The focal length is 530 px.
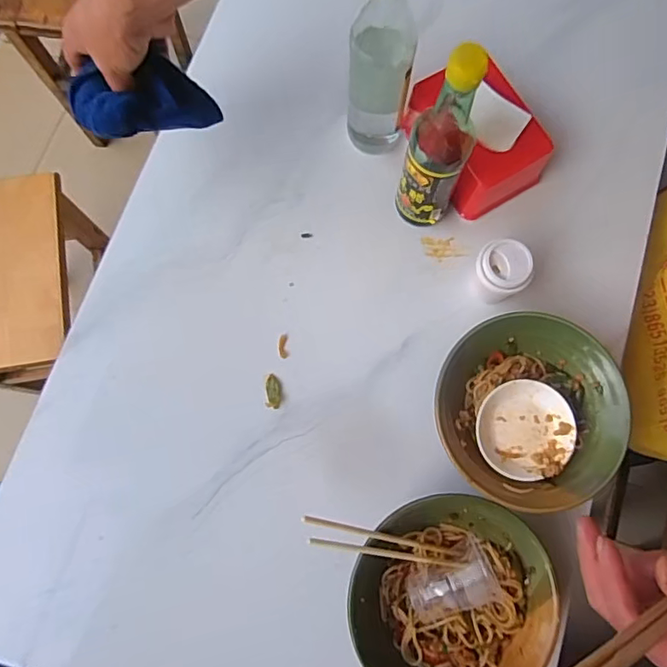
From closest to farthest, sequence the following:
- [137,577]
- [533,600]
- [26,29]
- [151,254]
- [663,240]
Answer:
[533,600]
[137,577]
[151,254]
[663,240]
[26,29]

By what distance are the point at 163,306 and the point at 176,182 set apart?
0.144 meters

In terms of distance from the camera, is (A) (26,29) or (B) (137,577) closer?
(B) (137,577)

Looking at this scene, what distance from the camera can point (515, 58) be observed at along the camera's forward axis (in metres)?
0.691

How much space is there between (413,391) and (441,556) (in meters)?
0.171

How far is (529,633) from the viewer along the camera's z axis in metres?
0.483

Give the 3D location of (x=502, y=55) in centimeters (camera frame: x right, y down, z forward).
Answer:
(22.6, -36.8, 69.2)

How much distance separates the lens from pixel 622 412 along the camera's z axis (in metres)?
0.476

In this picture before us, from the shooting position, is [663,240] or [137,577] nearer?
[137,577]

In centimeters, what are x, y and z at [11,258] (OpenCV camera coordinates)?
(-50.9, -11.9, 88.8)

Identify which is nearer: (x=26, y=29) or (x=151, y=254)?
(x=151, y=254)

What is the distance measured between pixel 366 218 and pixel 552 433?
31.8cm

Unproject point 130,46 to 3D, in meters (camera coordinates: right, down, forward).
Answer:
(-0.161, -0.230, 0.443)

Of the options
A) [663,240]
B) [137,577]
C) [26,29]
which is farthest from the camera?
[26,29]

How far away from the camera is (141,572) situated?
0.546 metres

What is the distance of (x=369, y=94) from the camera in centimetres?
54.7

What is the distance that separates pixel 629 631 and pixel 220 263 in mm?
504

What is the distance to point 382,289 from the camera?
1.998ft

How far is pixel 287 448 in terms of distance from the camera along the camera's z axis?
1.869 ft

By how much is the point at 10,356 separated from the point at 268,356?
1.586 ft

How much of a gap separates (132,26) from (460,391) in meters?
0.429

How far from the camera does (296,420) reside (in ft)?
1.885

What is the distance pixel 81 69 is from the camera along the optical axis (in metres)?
0.488
